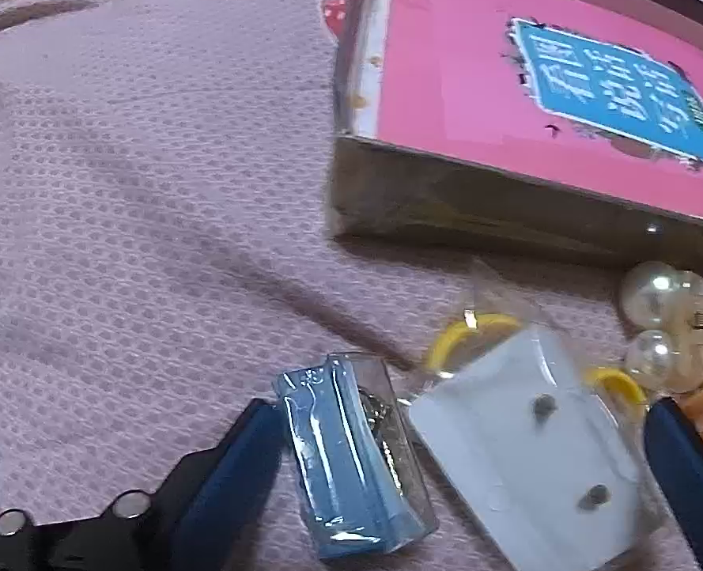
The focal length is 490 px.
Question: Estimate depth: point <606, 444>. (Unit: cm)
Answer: 10 cm

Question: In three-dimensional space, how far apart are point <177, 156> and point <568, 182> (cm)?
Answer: 14 cm

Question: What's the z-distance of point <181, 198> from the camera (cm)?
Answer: 14 cm

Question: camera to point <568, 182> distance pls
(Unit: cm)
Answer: 17 cm

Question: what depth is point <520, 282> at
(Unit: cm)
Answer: 14 cm

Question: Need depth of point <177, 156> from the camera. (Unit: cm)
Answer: 15 cm

